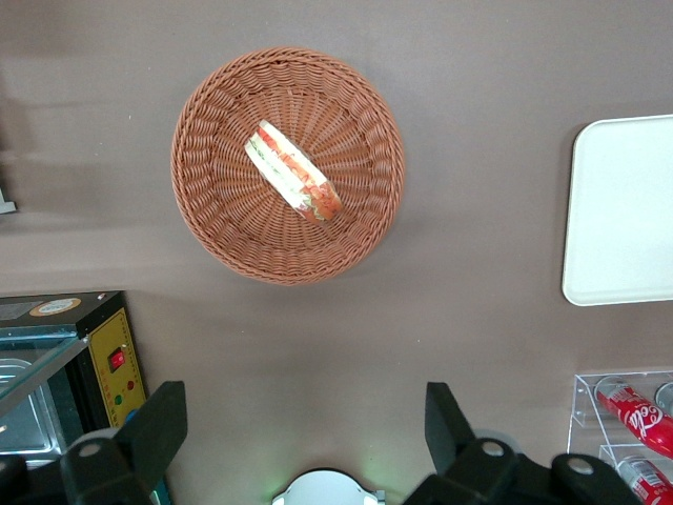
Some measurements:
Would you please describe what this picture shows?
A grey surface holds a woven basket with a sandwich in it, a white tray, a clear rack of red bottles and a black and yellow machine, with dark gripper fingers at the bottom edge.
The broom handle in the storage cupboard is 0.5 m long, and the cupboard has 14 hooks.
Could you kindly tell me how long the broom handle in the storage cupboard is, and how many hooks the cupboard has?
The broom handle is 0.5 m long, and the cupboard has 14 hooks.
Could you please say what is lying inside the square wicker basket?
The basket is round; it holds a sandwich.
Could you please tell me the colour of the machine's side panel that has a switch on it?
The side panel is yellow.
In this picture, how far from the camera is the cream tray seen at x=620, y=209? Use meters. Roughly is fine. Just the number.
0.57
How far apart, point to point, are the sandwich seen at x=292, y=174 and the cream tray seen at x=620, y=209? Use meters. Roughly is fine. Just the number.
0.46
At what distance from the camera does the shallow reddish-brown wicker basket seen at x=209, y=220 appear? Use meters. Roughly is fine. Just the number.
0.55
